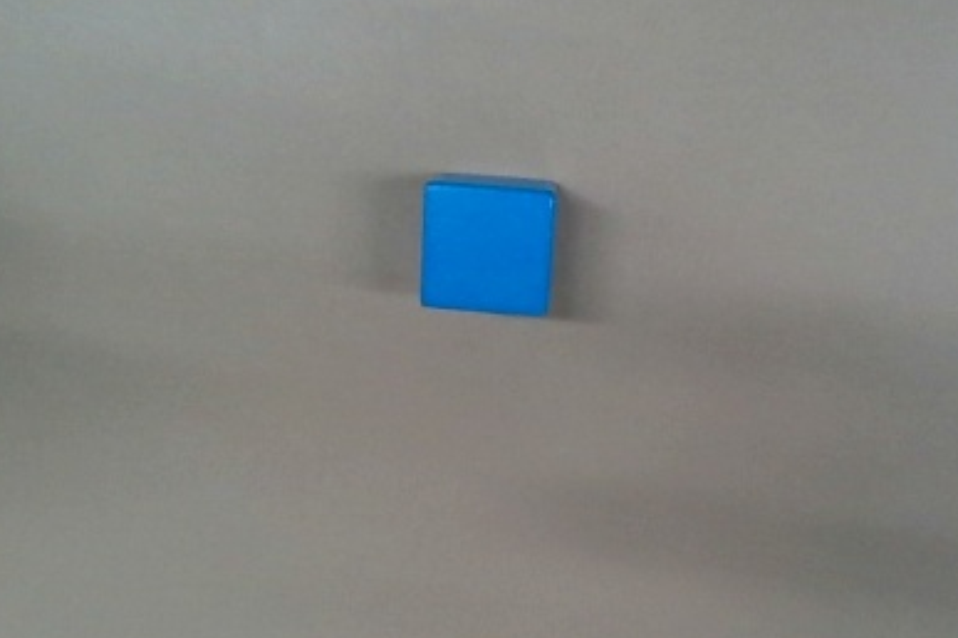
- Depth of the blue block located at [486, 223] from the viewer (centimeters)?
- Approximately 36.9 cm
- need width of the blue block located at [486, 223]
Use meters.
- Approximately 0.050 m
